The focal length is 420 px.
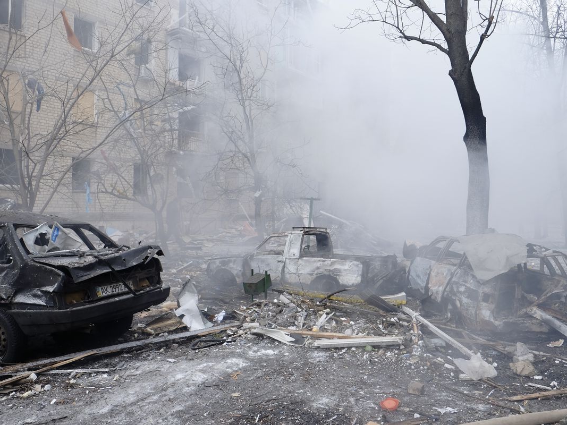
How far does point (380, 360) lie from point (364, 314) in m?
1.36

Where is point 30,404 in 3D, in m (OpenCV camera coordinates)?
(-2.03, 1.54, 3.41)

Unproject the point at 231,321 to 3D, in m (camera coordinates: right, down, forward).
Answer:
(-0.69, 1.47, 5.67)

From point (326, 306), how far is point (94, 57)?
708cm

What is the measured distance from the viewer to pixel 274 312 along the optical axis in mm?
5894

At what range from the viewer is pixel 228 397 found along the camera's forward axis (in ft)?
11.5

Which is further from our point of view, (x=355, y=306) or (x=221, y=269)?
(x=221, y=269)

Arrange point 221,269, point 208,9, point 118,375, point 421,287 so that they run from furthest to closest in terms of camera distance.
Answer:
point 208,9 > point 221,269 > point 421,287 > point 118,375

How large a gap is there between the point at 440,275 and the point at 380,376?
2267 millimetres

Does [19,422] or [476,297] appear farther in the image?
[476,297]

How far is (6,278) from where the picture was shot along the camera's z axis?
4208mm

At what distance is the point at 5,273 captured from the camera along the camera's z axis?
4244 millimetres

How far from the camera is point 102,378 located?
389cm

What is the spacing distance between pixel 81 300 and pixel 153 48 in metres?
13.8

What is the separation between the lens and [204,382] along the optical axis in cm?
379

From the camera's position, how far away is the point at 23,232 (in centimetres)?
456

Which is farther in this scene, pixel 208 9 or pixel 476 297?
pixel 208 9

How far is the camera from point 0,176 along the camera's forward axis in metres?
8.62

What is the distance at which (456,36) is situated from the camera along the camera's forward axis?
7.55m

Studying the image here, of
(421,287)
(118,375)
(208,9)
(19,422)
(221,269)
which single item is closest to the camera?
(19,422)

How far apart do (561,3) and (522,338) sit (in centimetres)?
989

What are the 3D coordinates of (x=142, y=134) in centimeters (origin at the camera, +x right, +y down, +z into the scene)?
(-375, -208, 1123)

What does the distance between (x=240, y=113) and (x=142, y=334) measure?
12.3 m
